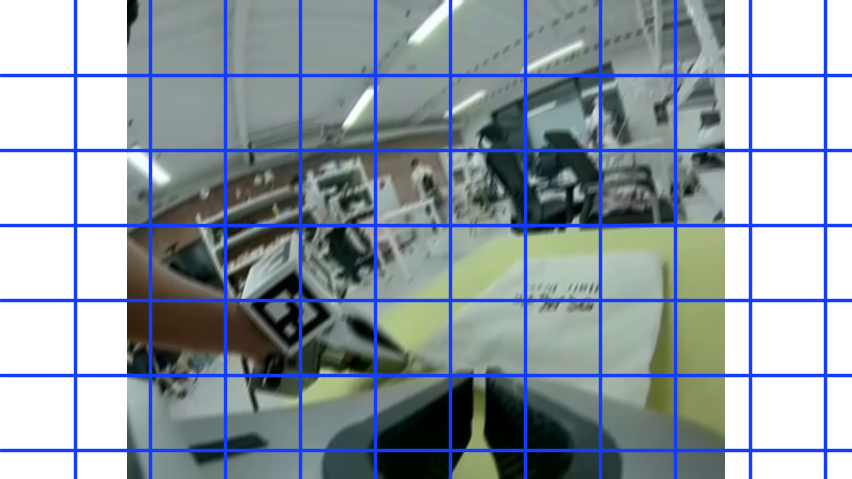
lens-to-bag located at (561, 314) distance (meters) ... 0.22
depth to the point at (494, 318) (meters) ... 0.27
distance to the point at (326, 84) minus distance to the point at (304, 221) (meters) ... -1.13
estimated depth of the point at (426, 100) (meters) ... 4.86
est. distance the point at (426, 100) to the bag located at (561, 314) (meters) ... 5.61
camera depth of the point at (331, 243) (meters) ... 3.58
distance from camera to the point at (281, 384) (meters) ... 0.21
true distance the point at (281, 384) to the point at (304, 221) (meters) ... 4.53
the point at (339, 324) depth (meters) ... 0.24
